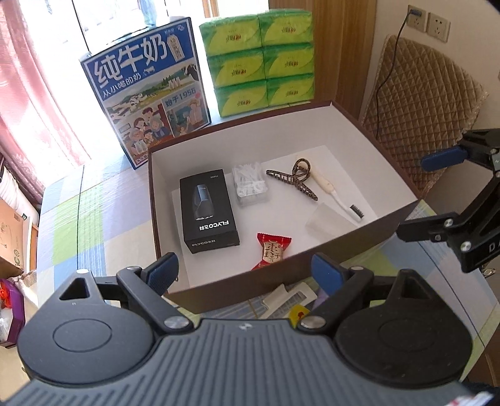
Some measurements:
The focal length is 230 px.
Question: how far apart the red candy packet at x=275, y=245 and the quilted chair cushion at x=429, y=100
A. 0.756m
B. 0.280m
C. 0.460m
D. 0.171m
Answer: A

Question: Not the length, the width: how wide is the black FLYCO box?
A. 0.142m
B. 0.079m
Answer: B

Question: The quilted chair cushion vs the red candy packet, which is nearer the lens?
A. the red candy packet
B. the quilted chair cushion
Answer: A

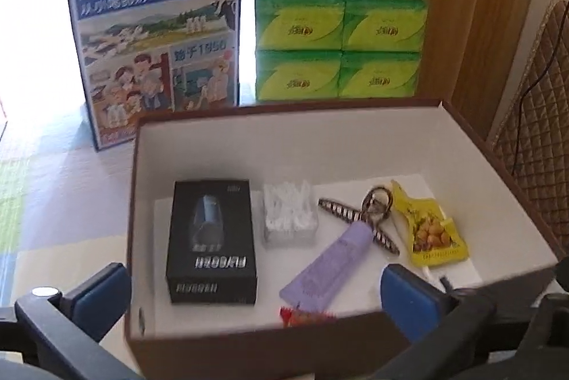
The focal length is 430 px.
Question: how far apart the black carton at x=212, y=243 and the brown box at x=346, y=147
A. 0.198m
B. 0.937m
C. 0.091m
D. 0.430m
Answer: A

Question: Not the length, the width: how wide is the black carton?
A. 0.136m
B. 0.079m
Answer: B

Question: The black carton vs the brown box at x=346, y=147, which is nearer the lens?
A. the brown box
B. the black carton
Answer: B

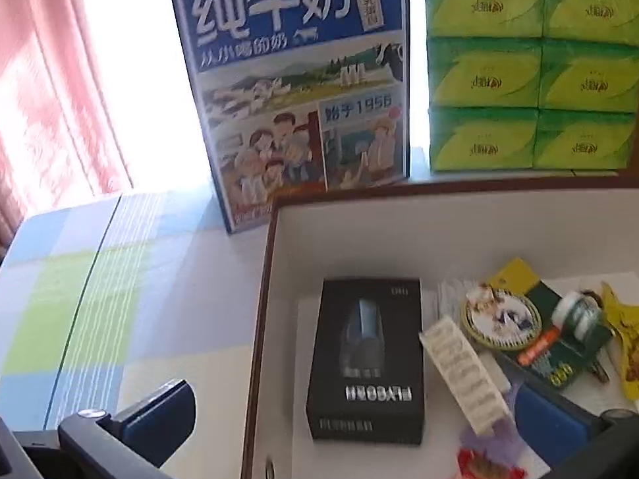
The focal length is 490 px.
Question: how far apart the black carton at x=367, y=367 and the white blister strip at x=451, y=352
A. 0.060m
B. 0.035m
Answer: A

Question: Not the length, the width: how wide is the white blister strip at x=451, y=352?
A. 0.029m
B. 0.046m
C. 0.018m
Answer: A

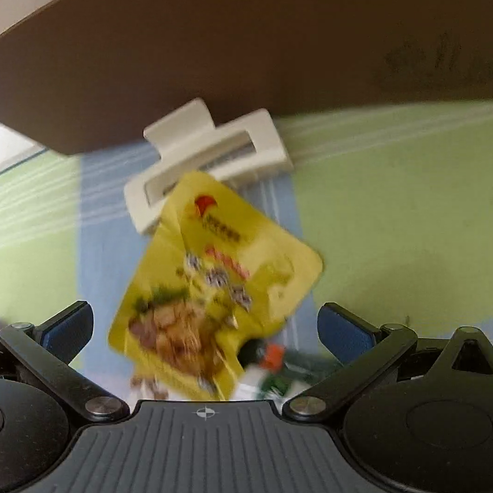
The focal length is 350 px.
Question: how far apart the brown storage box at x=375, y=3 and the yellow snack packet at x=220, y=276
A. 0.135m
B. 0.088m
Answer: A

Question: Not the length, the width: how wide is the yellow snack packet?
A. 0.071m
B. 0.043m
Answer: A

